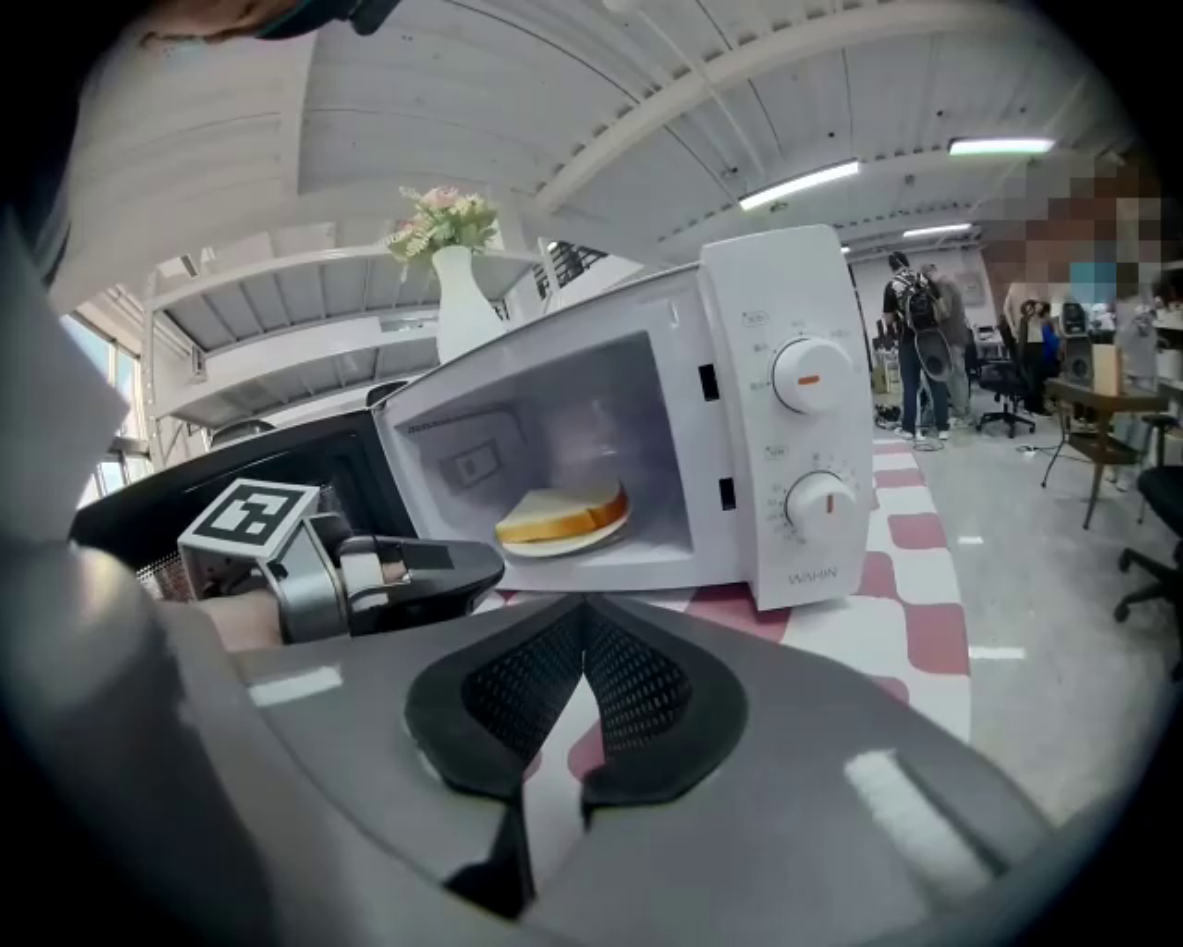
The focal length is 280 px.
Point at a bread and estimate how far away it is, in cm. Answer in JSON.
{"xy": [573, 511], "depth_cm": 26.4}
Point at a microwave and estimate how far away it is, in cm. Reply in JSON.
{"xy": [712, 385], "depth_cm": 16.8}
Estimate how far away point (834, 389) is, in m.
0.109
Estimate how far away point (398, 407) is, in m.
0.256
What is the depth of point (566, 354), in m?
0.190
